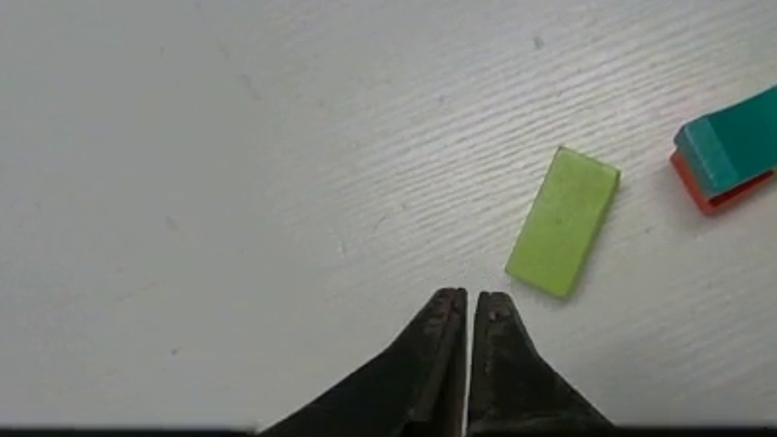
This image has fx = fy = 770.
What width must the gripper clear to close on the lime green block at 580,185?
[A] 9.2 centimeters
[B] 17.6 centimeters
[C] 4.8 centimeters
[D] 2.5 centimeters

D

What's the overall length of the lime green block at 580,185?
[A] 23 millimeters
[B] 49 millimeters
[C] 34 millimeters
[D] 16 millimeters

B

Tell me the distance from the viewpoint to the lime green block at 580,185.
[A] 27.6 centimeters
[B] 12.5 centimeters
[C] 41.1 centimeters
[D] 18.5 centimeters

A

